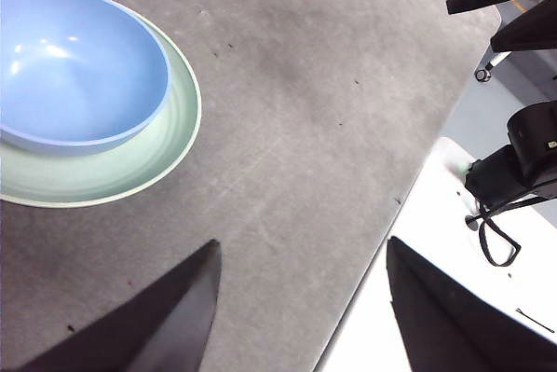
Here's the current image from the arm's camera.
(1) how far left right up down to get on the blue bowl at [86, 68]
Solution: left by 181 mm, up by 10 mm
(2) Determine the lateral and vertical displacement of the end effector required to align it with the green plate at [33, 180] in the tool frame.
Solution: left by 183 mm, down by 49 mm
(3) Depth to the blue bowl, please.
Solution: 350 mm
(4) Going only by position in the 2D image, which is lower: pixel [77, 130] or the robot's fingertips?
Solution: the robot's fingertips
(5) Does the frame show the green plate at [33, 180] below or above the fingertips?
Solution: above
